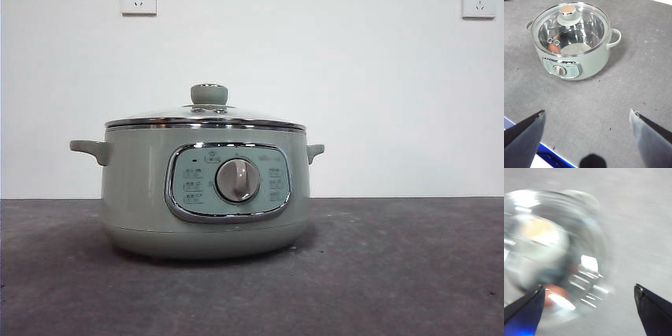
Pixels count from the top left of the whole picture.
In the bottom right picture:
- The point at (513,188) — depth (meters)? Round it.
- 0.50 metres.
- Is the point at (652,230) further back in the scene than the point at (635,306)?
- Yes.
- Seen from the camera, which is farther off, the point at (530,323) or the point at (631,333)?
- The point at (631,333).
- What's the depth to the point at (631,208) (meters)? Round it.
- 0.54 metres.
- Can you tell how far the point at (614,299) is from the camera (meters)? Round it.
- 0.42 metres.
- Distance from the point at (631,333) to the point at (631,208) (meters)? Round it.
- 0.35 metres.
